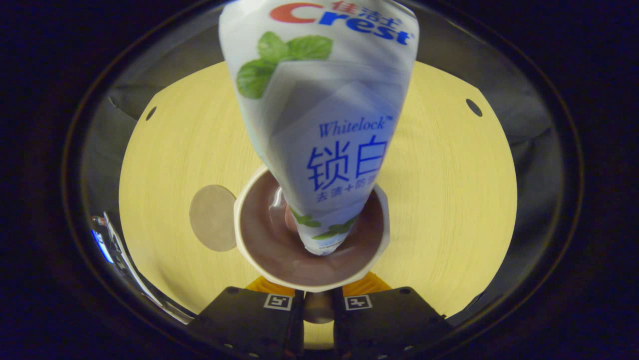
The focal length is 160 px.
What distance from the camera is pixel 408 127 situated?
0.186 metres

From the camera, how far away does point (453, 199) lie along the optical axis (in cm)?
17.1

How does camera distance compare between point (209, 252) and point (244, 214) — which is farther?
point (209, 252)

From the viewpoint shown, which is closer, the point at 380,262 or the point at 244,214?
the point at 244,214

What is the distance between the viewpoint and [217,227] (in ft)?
0.577

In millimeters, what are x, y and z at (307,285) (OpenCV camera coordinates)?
(-7, 64, 75)

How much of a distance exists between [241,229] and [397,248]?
0.571 feet

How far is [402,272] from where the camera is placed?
0.530 ft

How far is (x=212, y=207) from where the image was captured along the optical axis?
7.06 inches

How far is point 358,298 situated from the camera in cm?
6.1

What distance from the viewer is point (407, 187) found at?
6.93 inches

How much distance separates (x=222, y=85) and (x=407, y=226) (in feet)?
1.305

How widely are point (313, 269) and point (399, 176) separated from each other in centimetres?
15.1

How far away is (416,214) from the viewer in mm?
171

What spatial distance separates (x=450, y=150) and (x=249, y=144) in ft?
0.946

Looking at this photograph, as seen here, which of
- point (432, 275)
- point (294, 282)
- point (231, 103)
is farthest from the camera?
point (231, 103)

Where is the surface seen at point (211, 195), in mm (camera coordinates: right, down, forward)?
(-145, 16, 181)

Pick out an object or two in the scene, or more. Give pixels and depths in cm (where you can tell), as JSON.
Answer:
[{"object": "tabletop", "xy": [473, 107]}, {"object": "white toothpaste tube", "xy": [324, 125]}, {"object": "cream cup", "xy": [310, 281], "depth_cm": 7.8}, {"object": "wood table", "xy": [440, 190], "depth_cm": 17.4}, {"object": "round brown coaster", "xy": [212, 218], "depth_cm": 17.8}]
